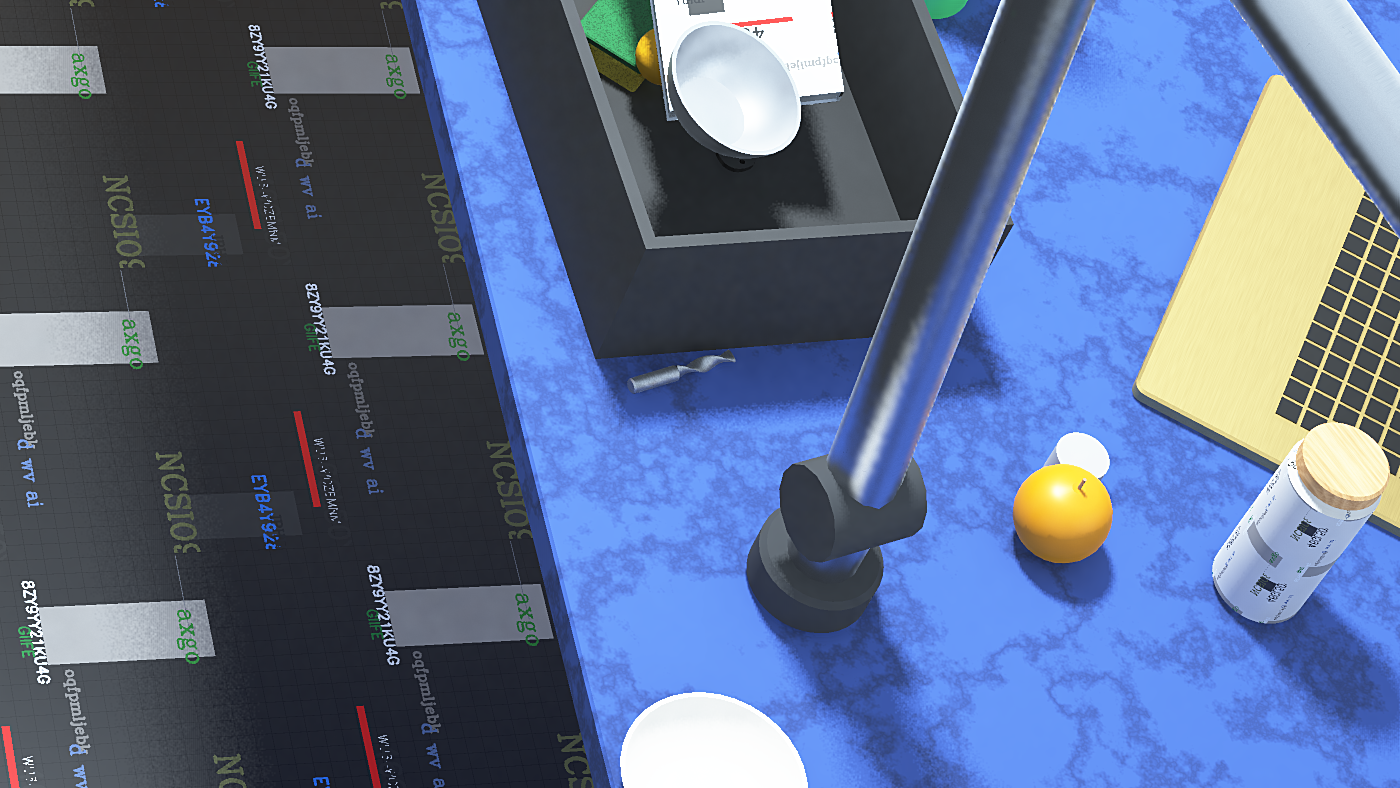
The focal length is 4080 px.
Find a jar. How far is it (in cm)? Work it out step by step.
Position in the image: (1301, 523)
Opposite edges: (1261, 493), (1341, 553)
Size in the image = √((1341 − 1261)² + (553 − 493)²) = 100 px
Actual size ≈ 6.3 cm
Distance from the camera = focal length × actual size / size in the image = 4080 × 6.3 / 100 = 257.0 cm
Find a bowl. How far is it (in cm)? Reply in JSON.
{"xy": [732, 91], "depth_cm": 270.4}
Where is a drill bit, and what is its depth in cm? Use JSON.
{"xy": [676, 372], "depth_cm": 264.7}
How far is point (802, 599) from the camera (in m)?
2.543
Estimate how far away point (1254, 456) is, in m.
2.755
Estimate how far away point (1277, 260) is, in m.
2.858
